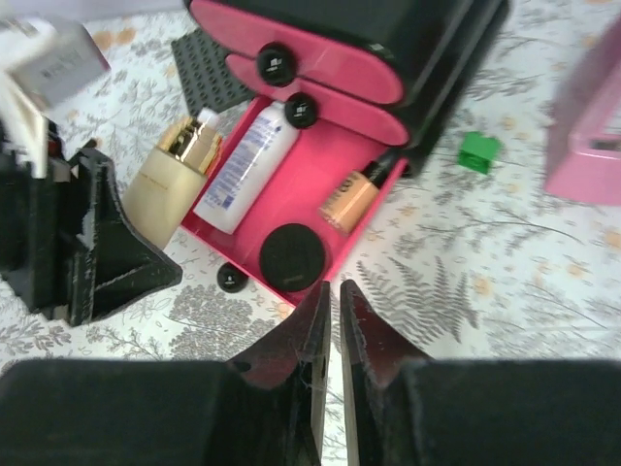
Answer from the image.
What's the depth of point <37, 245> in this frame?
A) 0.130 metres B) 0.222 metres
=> B
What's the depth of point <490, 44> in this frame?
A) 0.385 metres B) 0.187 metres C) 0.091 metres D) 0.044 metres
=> A
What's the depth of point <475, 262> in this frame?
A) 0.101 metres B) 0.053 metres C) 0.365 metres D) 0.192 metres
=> C
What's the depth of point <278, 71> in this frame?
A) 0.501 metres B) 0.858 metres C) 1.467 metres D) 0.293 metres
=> D
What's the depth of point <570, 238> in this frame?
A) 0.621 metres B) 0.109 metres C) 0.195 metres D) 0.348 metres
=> D
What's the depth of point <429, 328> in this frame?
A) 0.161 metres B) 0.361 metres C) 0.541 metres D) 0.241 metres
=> B
